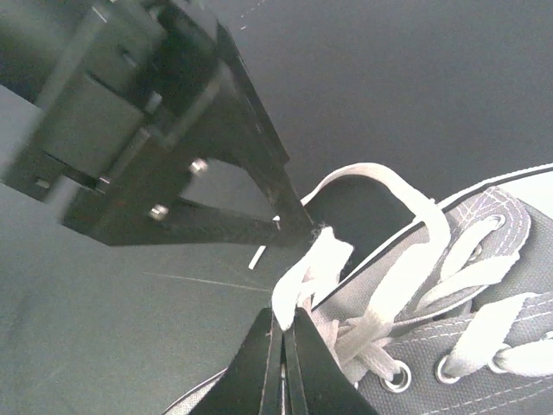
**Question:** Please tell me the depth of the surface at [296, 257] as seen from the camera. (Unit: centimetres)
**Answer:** 19.1

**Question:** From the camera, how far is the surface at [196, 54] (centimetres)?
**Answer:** 10.9

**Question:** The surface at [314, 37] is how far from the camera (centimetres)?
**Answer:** 28.7

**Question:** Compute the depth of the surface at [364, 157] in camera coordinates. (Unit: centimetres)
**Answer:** 21.2

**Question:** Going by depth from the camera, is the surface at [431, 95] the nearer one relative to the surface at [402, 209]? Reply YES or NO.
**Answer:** NO.

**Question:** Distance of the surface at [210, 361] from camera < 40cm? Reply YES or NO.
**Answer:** YES.

